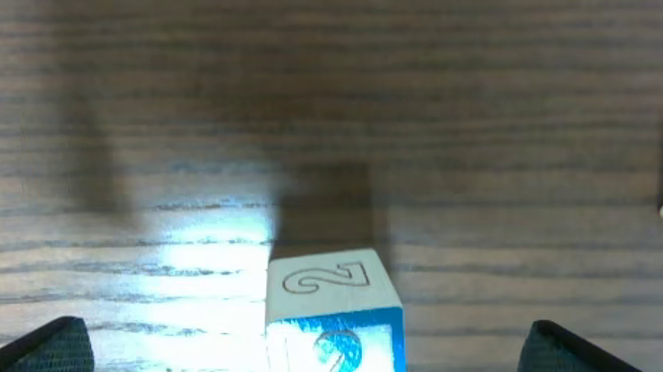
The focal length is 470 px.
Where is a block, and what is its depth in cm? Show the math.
Pixel: (335, 322)
Endpoints: (267, 348), (403, 333)
Apparent size = √((403 − 267)² + (348 − 333)²) = 137 px
Actual size ≈ 2.9 cm
Distance from the camera = focal length × actual size ÷ apparent size = 470 × 2.9 ÷ 137 = 9.9 cm
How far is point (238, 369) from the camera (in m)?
0.134
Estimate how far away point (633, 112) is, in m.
0.122
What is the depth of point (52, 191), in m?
0.119
